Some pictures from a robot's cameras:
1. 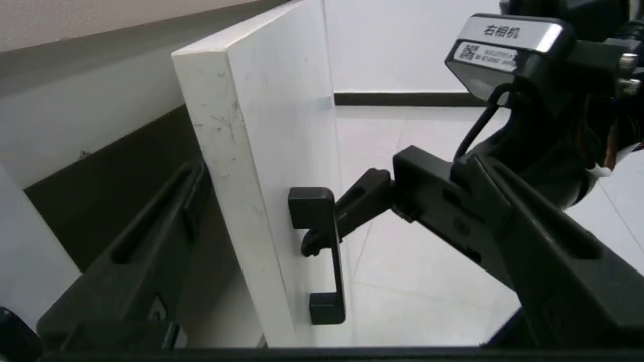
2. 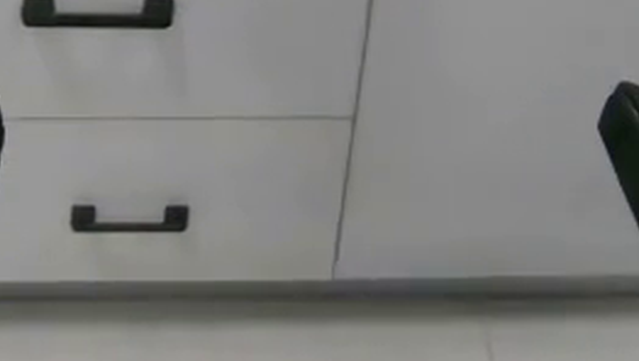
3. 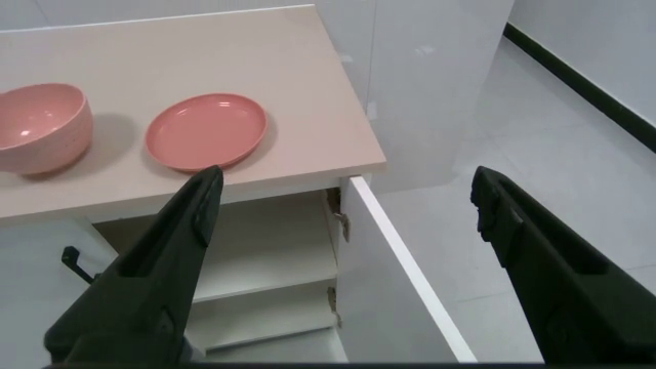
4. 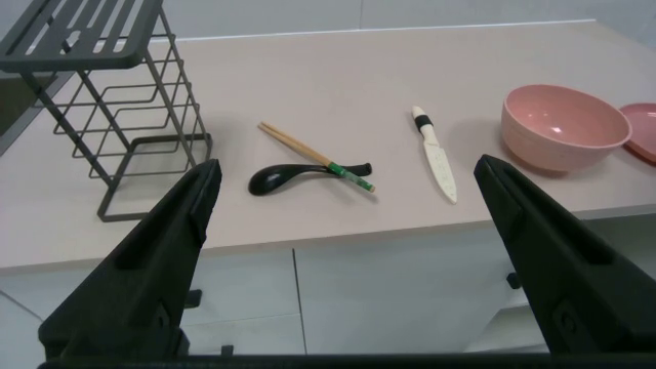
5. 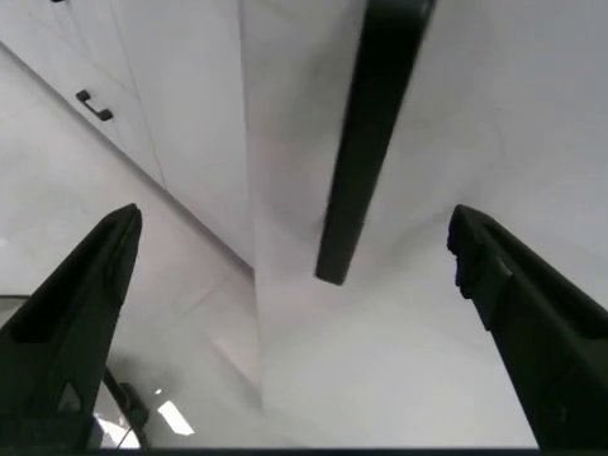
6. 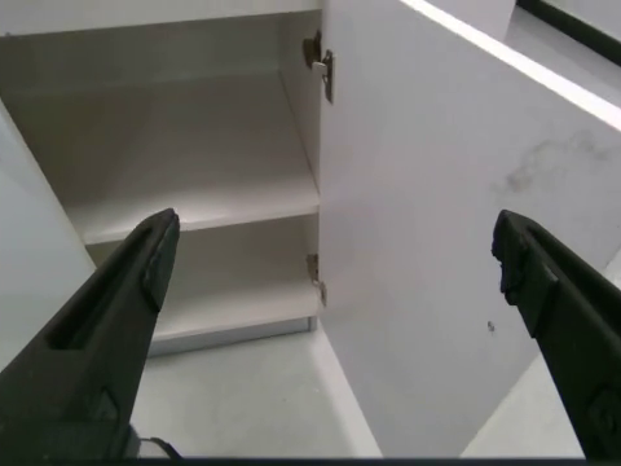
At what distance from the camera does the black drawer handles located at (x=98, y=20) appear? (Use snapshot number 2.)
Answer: 20.4 inches
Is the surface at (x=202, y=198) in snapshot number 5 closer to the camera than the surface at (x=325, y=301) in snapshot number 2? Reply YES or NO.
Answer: YES
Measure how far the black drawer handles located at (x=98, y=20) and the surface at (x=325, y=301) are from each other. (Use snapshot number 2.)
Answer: 17.9 inches
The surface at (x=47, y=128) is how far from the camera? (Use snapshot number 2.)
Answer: 24.1 inches
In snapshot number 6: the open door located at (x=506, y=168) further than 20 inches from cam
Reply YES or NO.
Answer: NO
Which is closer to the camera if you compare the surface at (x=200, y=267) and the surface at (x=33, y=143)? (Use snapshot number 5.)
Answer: the surface at (x=200, y=267)
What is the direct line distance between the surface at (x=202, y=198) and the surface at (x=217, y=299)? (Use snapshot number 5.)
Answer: 8.1 inches
